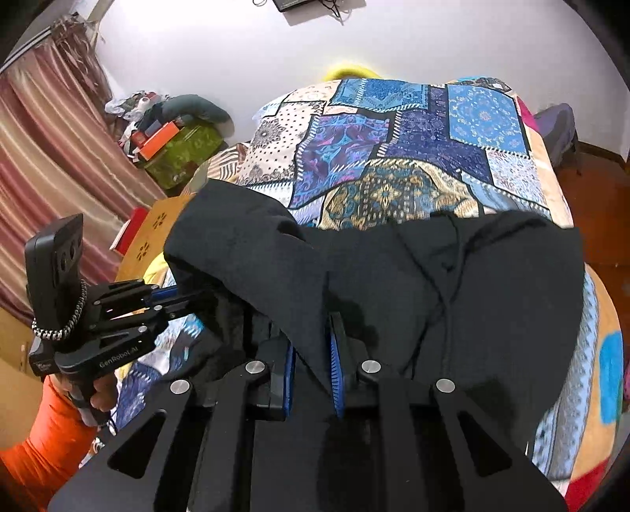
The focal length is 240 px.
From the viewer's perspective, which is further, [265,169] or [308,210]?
[265,169]

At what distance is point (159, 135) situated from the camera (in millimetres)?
1100

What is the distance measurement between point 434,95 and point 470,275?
1.572ft

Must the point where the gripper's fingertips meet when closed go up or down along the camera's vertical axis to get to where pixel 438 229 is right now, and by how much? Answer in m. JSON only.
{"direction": "up", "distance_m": 0.069}

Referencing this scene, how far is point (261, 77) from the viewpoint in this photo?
1119 millimetres

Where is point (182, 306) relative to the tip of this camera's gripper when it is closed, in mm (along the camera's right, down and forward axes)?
(-107, 2, 55)

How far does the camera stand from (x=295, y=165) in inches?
19.21

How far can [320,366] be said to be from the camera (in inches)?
3.69

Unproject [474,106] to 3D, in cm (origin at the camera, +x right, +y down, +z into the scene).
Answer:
(38.7, -35.7, 37.5)

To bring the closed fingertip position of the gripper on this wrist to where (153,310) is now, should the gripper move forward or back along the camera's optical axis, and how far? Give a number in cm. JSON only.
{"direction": "forward", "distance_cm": 3.1}

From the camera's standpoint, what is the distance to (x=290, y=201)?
19.16 inches

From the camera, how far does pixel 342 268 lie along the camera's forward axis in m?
0.24

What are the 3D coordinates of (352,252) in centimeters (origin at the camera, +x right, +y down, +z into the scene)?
(4.6, -0.9, 24.9)

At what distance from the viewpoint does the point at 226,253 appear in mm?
127

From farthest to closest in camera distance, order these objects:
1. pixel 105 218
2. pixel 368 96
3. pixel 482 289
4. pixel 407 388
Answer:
pixel 105 218
pixel 368 96
pixel 482 289
pixel 407 388

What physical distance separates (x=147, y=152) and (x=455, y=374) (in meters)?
1.63

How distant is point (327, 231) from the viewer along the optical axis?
28.9cm

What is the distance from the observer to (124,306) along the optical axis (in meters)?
0.18

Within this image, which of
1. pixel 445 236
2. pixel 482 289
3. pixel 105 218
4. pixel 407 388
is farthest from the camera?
pixel 105 218

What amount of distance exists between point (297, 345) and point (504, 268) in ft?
0.65

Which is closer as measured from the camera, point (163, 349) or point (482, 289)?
point (482, 289)

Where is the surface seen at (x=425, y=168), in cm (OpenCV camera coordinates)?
(16.6, -13.0, 29.4)

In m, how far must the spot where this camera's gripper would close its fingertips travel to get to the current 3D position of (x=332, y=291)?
0.11

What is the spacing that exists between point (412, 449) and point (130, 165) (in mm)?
1947

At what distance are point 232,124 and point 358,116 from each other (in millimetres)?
1353

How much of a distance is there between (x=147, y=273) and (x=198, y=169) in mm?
785

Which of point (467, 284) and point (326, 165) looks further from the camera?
point (326, 165)
